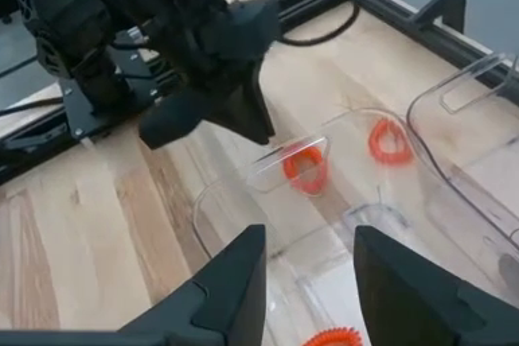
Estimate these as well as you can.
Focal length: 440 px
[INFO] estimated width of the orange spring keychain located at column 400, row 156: 38 millimeters
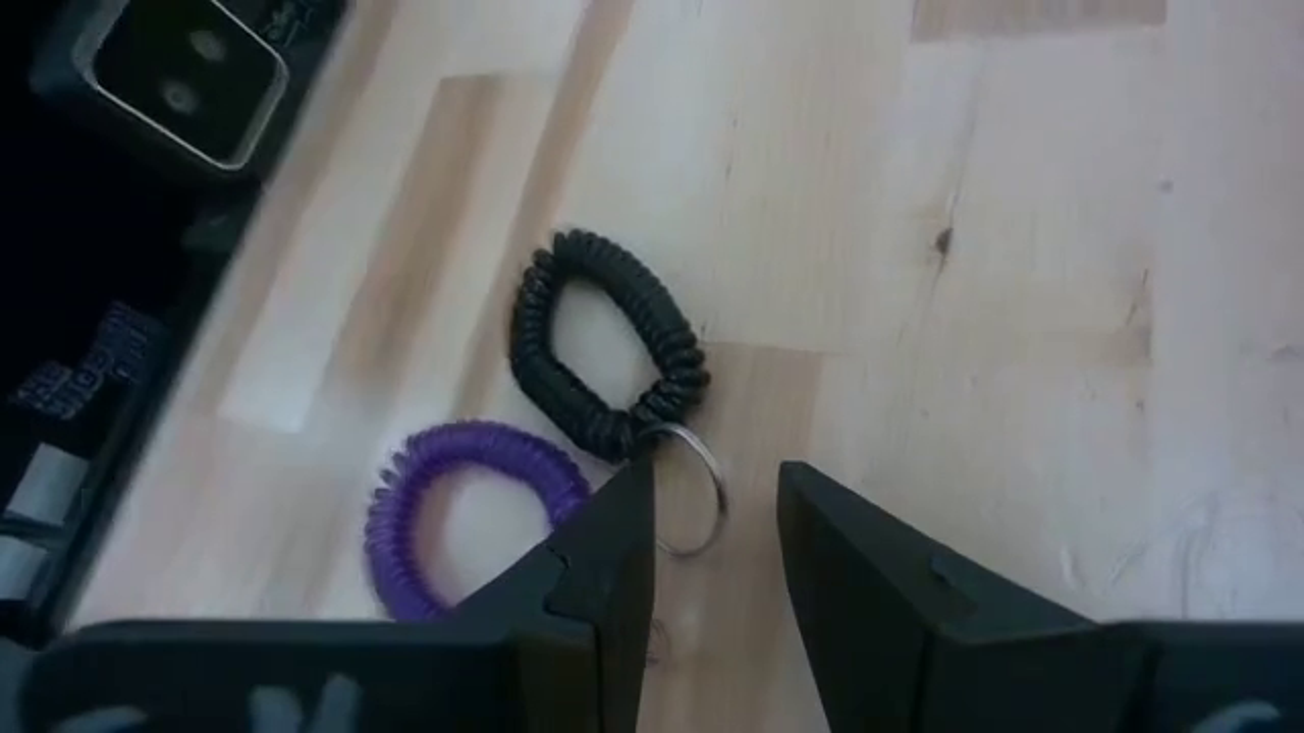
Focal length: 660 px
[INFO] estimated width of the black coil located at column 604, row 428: 35 millimeters
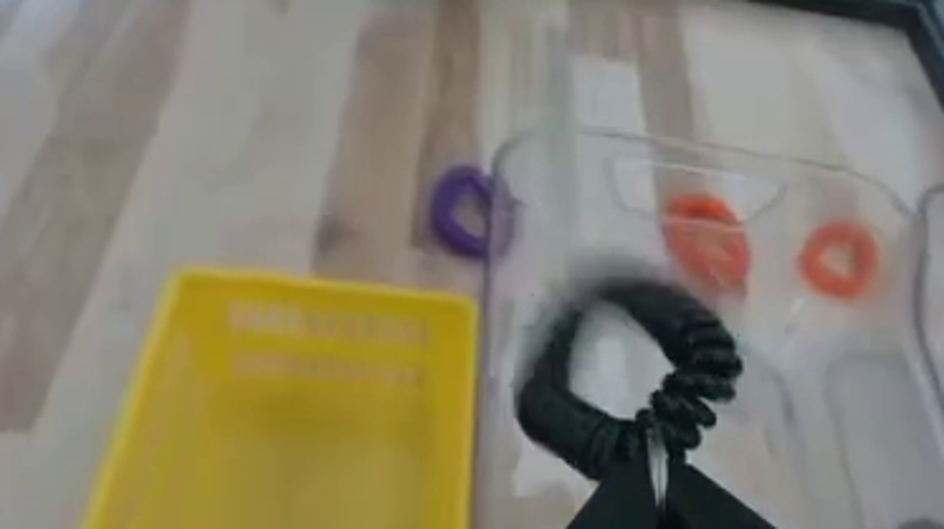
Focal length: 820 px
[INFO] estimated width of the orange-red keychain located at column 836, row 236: 41 millimeters
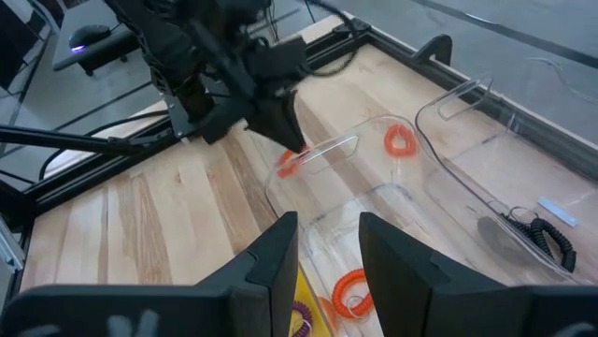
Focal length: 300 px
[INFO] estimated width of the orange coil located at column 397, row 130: 43 millimeters
